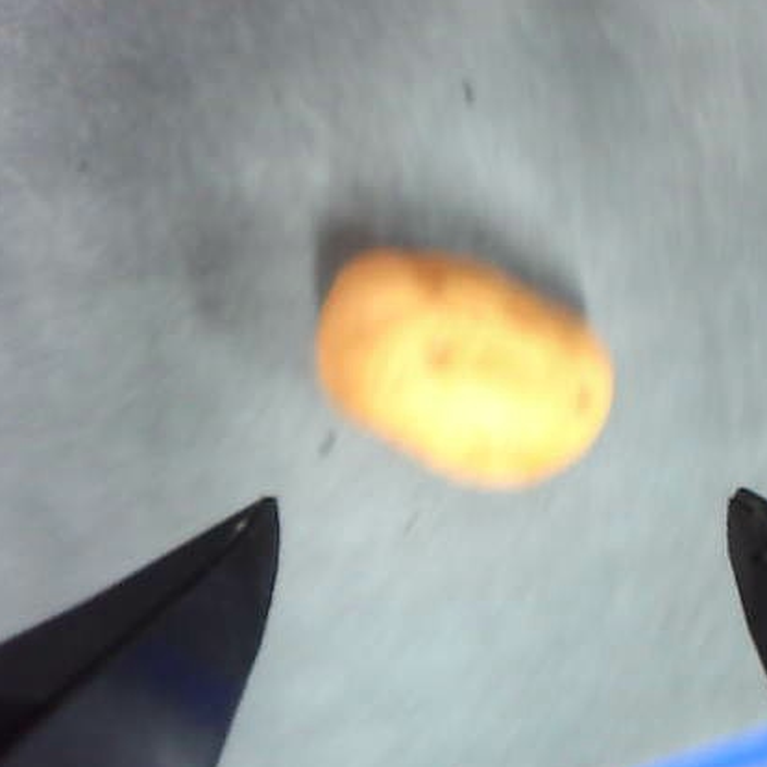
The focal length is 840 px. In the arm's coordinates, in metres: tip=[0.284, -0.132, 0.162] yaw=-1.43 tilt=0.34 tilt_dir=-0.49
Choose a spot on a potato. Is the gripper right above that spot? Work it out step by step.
Potato: pixel (444, 357)
Spot straight below the gripper: (431, 420)
Gap right in the picture ≈ 0.004 m
Gap up in the picture ≈ 0.018 m
Picture right, in the arm's axes = (cos(yaw), sin(yaw)) = (cos(-1.43), sin(-1.43)) = (0.140, -0.990)
Picture up, in the arm's axes = (-sin(yaw), cos(yaw)) = (0.990, 0.140)
Move = gap right * picture right + gap up * picture up = 0.004 * (0.140, -0.990) + 0.018 * (0.990, 0.140) = (0.018, -0.001) m
Target = tip + move = (0.284, -0.132) + (0.018, -0.001) = (0.302, -0.133) m
Distance to move = sqrt(0.018^2 + (-0.001)^2) = 0.018 m
Lined up (within 0.02 m)? 0.018 < 0.02, so yes
